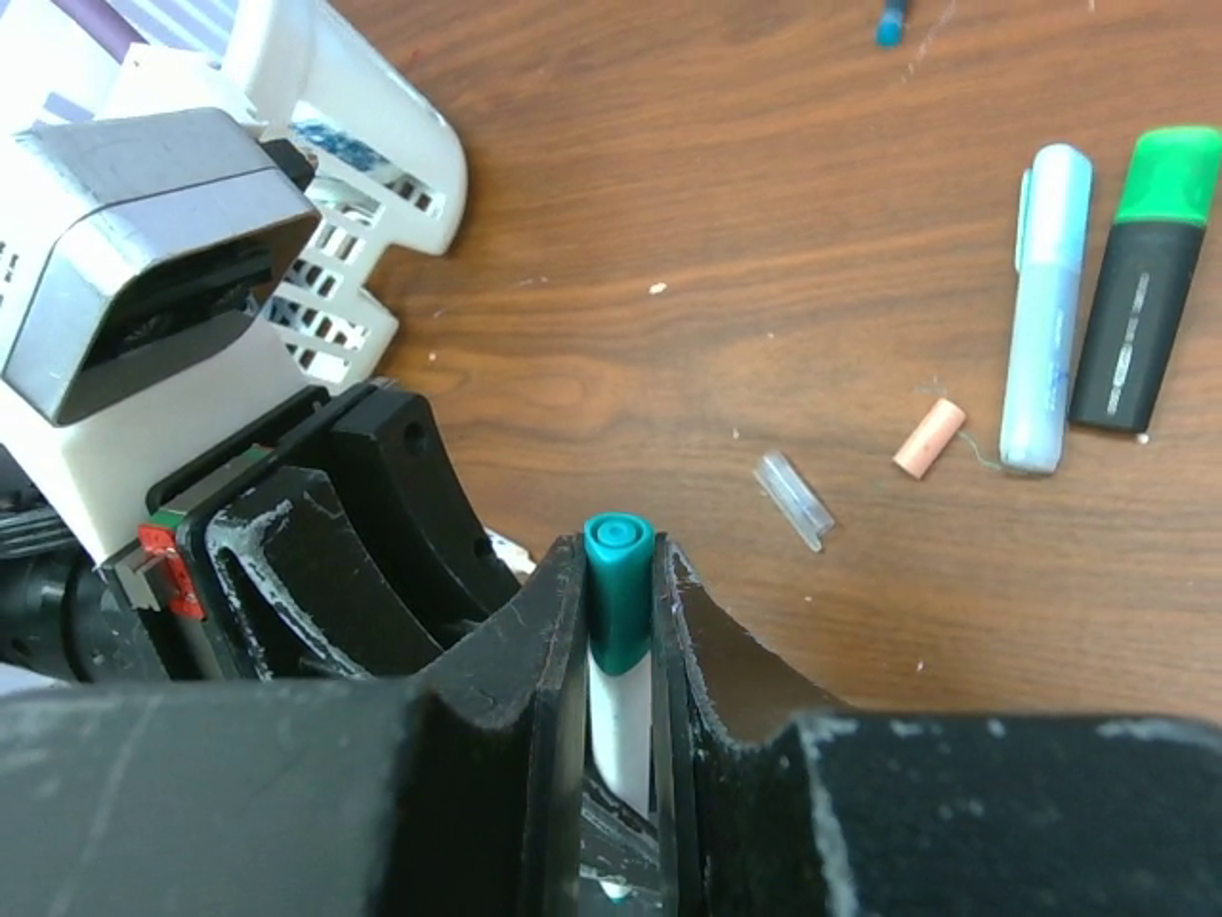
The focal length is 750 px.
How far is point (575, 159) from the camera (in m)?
0.415
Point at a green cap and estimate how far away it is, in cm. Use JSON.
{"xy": [1173, 170], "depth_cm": 25.2}
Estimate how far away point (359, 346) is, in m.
0.433
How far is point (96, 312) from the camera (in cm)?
10.0
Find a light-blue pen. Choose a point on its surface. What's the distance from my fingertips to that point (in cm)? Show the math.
Where the fingertips would meet: at (619, 560), depth ≈ 14.9 cm
Light-blue pen: at (1054, 205), depth ≈ 26.7 cm
Ahead = object depth - fingertip depth = 26.7 - 14.9 = 11.8 cm
Right of the fingertips ≈ 15.5 cm
Down from the fingertips ≈ -11.3 cm
Straight-line distance = sqrt(ahead^2 + right^2 + down^2) = sqrt(11.8^2 + 15.5^2 + (-11.3)^2) = 22.5 cm
